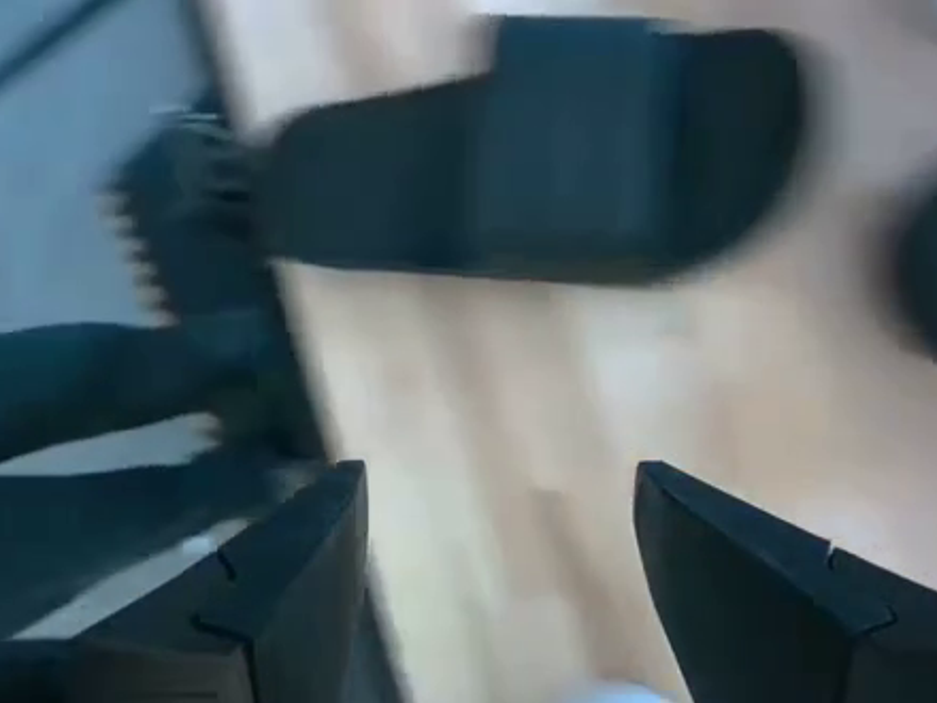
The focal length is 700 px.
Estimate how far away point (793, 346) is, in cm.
27.6
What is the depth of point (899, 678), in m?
0.06
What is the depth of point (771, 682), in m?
0.07
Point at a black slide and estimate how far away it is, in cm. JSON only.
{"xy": [586, 165], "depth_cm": 26.4}
